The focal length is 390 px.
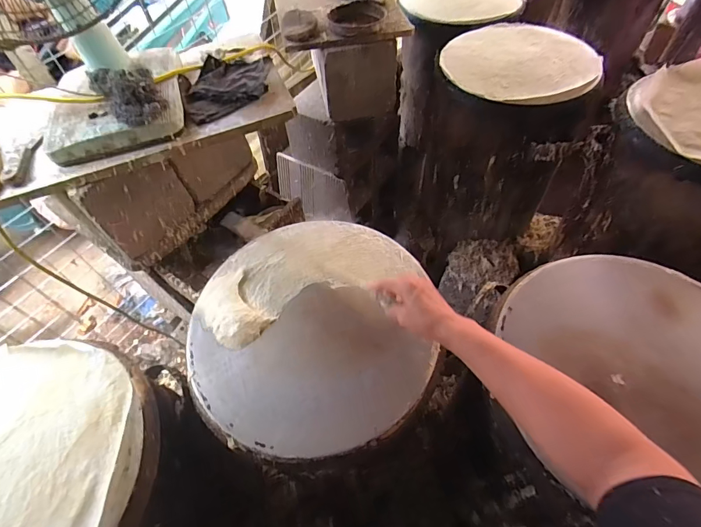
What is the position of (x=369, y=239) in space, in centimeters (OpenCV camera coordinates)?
(3.2, -4.0, 66.2)

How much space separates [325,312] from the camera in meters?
0.592

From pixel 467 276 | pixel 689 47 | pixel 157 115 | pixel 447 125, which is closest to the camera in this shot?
pixel 157 115

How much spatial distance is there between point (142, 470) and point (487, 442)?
1.575 feet

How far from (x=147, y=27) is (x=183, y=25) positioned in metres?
0.359

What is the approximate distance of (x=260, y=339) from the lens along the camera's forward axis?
575 mm

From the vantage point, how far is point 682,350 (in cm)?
54.0

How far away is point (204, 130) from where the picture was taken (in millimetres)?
703

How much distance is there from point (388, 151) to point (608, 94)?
94.0 cm

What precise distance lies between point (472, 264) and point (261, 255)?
2.422ft

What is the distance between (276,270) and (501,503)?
0.537 m

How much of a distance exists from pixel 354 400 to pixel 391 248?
0.831 feet

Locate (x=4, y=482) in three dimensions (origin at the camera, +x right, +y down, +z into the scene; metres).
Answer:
(-0.425, 0.270, 0.482)

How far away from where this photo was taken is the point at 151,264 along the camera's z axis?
0.845m

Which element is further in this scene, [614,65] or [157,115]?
[614,65]

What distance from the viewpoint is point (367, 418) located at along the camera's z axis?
50.9 centimetres

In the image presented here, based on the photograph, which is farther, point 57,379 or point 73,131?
point 73,131

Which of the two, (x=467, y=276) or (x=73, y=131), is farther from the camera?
(x=467, y=276)

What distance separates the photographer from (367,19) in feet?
3.065

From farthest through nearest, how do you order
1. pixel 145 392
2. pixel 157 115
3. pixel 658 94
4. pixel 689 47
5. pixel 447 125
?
pixel 689 47 → pixel 447 125 → pixel 658 94 → pixel 157 115 → pixel 145 392

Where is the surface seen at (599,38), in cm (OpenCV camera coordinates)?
(97.9, -88.1, 153.6)

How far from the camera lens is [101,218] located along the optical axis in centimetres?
72.5

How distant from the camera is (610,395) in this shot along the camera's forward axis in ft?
1.637
